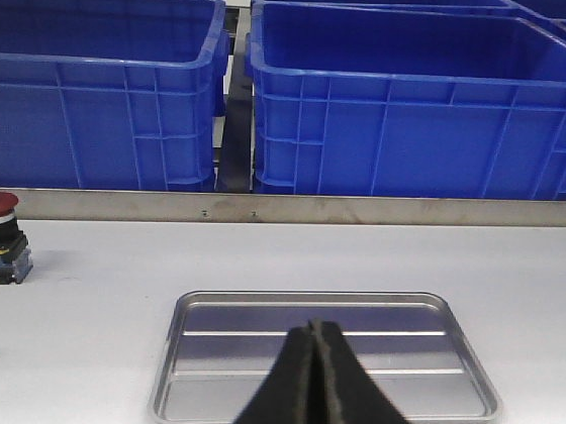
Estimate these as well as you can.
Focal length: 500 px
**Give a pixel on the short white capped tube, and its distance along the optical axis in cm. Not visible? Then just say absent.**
absent

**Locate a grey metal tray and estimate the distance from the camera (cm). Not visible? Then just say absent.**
239,373, 36 cm

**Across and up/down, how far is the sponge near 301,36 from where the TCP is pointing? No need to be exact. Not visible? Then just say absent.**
absent

